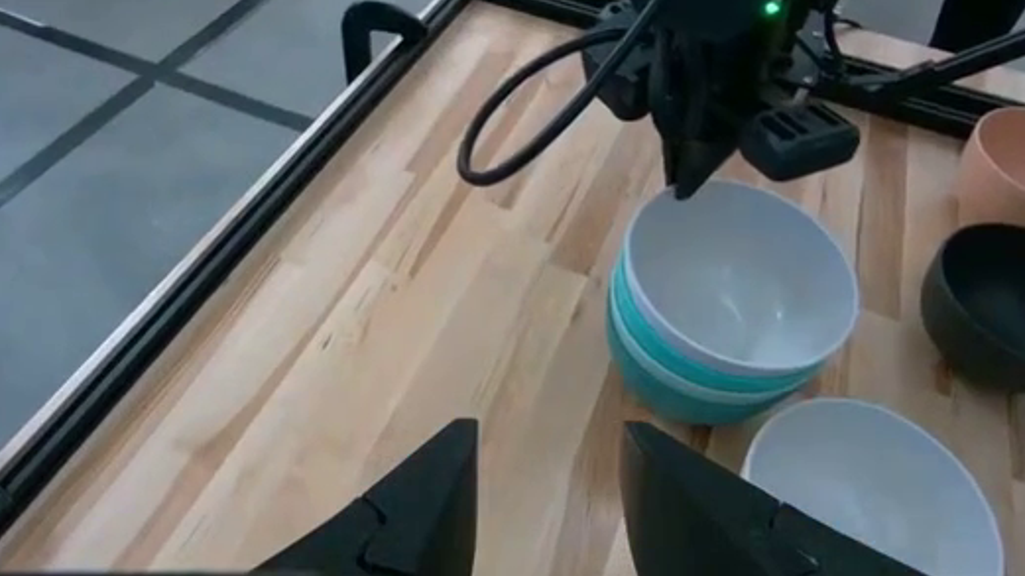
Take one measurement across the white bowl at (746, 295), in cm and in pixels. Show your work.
True size ≈ 15.4 cm
Opposite edges: (633, 226), (847, 333)
Size in the image = √((847 - 633)² + (333 - 226)²) = 239 px
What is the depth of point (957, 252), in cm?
53.6
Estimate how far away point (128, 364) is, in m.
0.462
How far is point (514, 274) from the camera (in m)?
0.554
